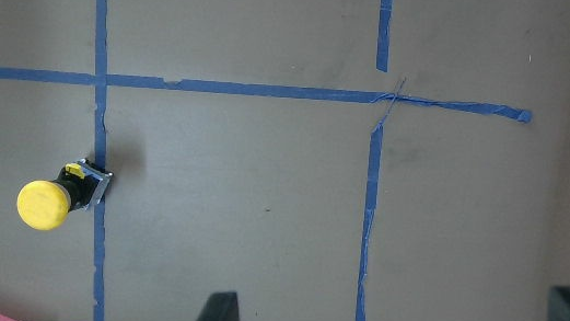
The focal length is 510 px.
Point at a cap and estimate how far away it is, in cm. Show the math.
Pixel: (42, 201)
Endpoints: (18, 205), (69, 205)
Size in pixels = 69 - 18 = 51 px
Physical size ≈ 3.9 cm
Depth = focal length · physical size / size in pixels = 510 · 3.9 / 51 = 39.0 cm
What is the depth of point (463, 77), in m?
0.442
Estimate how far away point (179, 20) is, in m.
0.434
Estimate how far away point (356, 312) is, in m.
0.471
